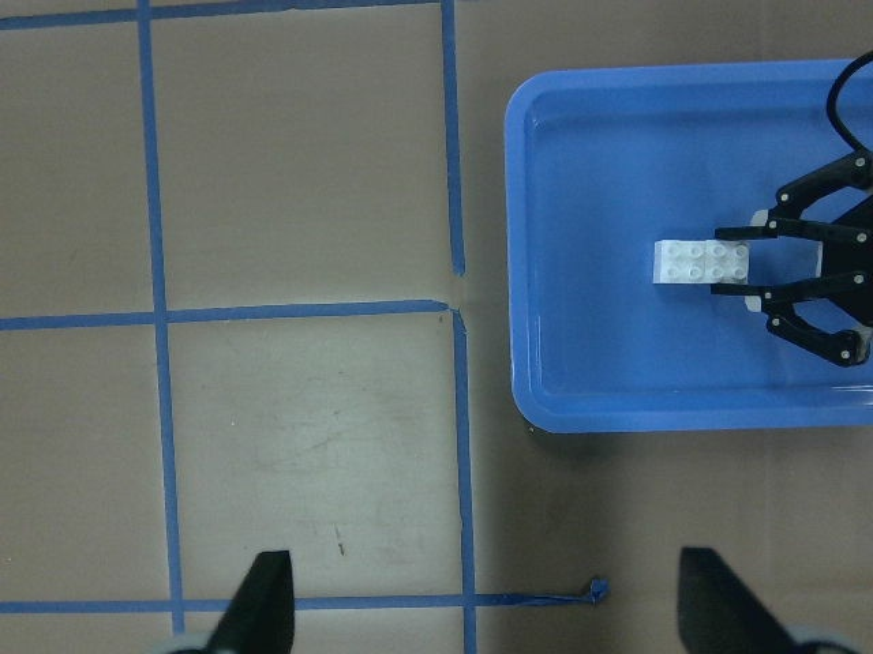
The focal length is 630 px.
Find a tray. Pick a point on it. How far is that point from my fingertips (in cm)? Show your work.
Where the fingertips would meet: pixel (489, 555), depth ~ 16.0 cm
Tray: pixel (629, 157), depth ~ 48.9 cm
Ahead = object depth - fingertip depth = 48.9 - 16.0 = 32.9 cm
Right of the fingertips ~ 13.3 cm
Down from the fingertips ~ -18.9 cm
Distance = sqrt(ahead**2 + right**2 + down**2) = sqrt(32.9**2 + 13.3**2 + (-18.9)**2) = 40.2 cm
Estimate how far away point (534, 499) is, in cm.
50.6
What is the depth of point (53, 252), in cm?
51.4
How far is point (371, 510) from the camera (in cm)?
51.2
